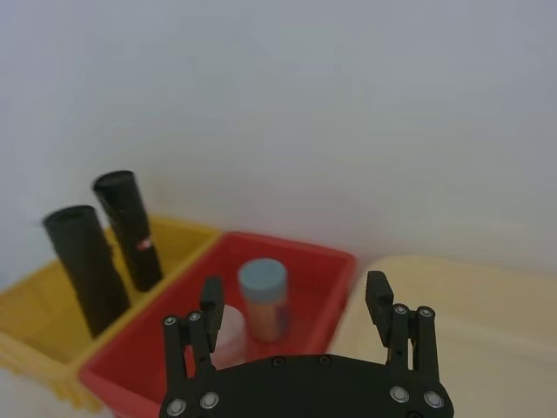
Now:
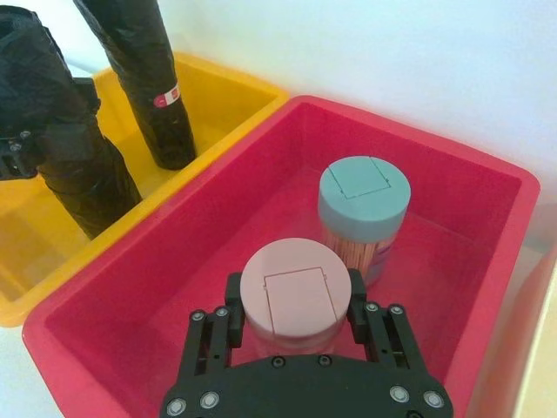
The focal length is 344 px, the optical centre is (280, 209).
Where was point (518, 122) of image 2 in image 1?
[338, 230]
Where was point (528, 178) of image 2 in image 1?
[350, 257]
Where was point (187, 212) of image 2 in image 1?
[164, 306]
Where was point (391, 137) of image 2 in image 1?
[280, 247]
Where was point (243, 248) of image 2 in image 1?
hidden
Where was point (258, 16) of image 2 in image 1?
[198, 191]
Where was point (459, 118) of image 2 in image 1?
[313, 232]
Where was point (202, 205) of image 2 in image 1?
[173, 302]
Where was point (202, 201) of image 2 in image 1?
[173, 299]
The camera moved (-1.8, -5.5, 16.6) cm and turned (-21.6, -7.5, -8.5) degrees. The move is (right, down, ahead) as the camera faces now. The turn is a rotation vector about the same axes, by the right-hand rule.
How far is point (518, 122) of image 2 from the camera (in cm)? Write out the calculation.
In image 1: (338, 230)
Lens distortion: small
Without the rotation = (338, 230) rotated by (21.6, 7.5, 8.5) degrees = (396, 108)
Disparity in x = 396 - 518 = -122 px
Pixels from centre = 396 - 280 = 116 px
Depth = (focal length * move right - pixels from centre * move ahead) / disparity = (344 * (-1.8) - 116 * 16.6) / (-122) = (-619.2 - 1925.6) / (-122) = -2544.8 / (-122) = 20.9 cm
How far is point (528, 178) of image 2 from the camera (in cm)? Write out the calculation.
In image 1: (350, 257)
Lens distortion: small
Without the rotation = (350, 257) rotated by (21.6, 7.5, 8.5) degrees = (402, 139)
Disparity in x = 402 - 528 = -126 px
Pixels from centre = 402 - 280 = 122 px
Depth = (focal length * move right - pixels from centre * move ahead) / disparity = (344 * (-1.8) - 122 * 16.6) / (-126) = (-619.2 - 2025.2) / (-126) = -2644.4 / (-126) = 21.0 cm
